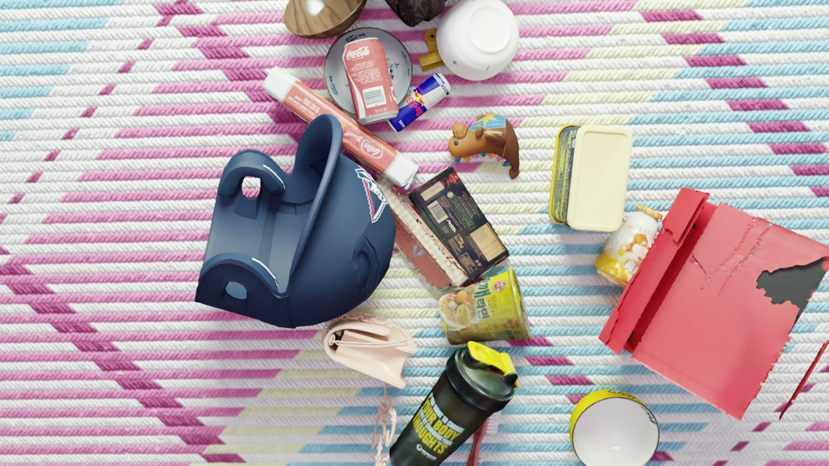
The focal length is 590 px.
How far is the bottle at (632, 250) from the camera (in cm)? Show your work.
Opposite edges: (649, 207), (607, 279)
Actual size ≈ 11.1 cm
Apparent size = √((649 - 607)² + (279 - 207)²) = 83 px
Distance = focal length · actual size / apparent size = 590 · 11.1 / 83 = 78.9 cm
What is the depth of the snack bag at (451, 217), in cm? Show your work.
Opposite edges: (429, 180), (488, 269)
Actual size ≈ 14.8 cm
Apparent size = √((488 - 429)² + (269 - 180)²) = 107 px
Distance = focal length · actual size / apparent size = 590 · 14.8 / 107 = 81.6 cm
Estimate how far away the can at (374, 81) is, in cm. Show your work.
Opposite edges: (359, 39), (379, 122)
Actual size ≈ 10.5 cm
Apparent size = √((379 - 359)² + (122 - 39)²) = 85 px
Distance = focal length · actual size / apparent size = 590 · 10.5 / 85 = 72.9 cm
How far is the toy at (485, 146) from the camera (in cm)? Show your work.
Opposite edges: (448, 146), (519, 146)
Actual size ≈ 9.5 cm
Apparent size = 519 - 448 = 71 px
Distance = focal length · actual size / apparent size = 590 · 9.5 / 71 = 78.9 cm
